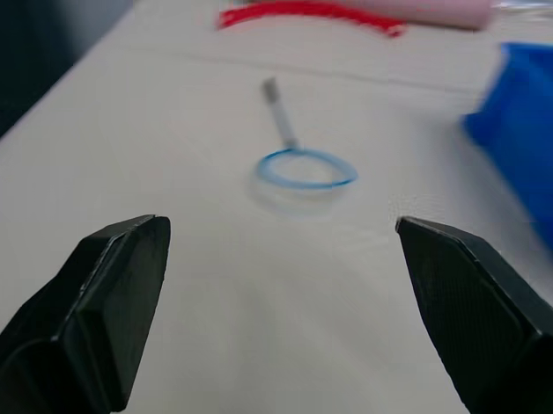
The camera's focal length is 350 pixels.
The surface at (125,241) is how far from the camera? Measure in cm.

7.1

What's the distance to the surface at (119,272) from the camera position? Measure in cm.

6.5

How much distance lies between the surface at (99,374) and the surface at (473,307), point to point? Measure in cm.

7.1

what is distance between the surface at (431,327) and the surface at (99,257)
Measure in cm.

7.5

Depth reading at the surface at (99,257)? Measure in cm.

6.6

